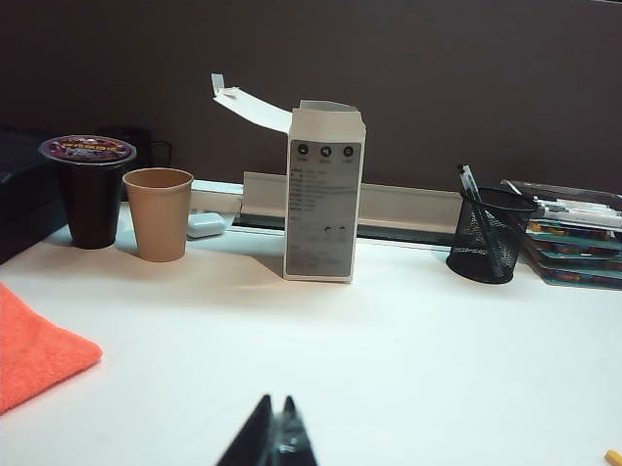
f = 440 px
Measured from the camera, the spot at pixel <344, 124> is 0.438 m away.
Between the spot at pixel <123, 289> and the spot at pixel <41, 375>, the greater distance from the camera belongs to the spot at pixel <123, 289>.
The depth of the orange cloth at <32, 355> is 0.346 m.
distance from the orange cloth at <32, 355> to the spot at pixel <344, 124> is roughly 0.331 m
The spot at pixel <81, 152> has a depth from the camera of 0.498 m.
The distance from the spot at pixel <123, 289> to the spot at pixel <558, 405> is 0.417 m.
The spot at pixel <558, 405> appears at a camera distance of 0.359 m.
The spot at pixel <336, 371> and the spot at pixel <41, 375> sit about 0.223 m from each other.
